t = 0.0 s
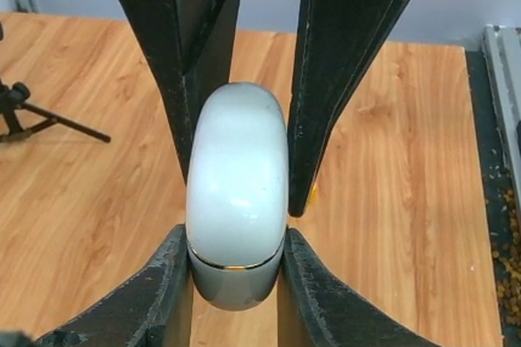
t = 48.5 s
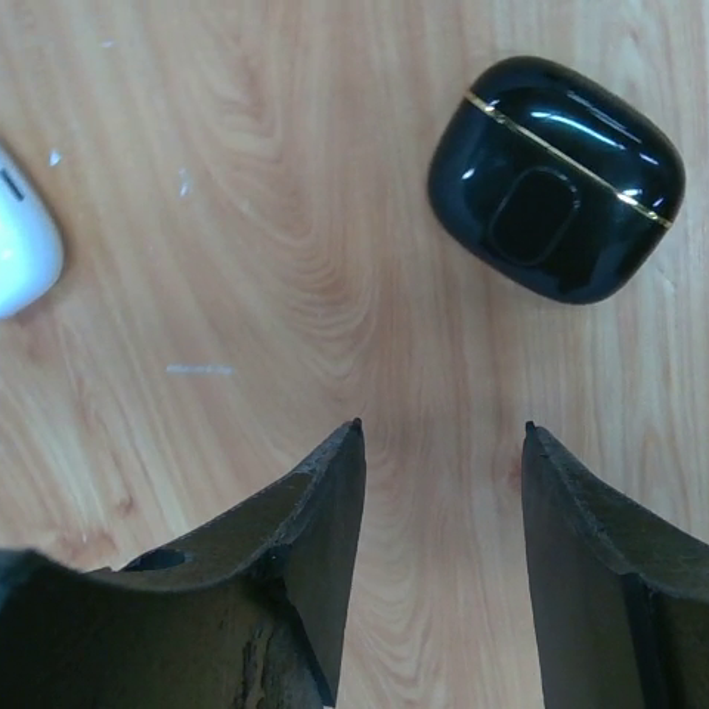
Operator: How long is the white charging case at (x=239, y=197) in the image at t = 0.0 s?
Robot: Somewhere around 5.4 centimeters.
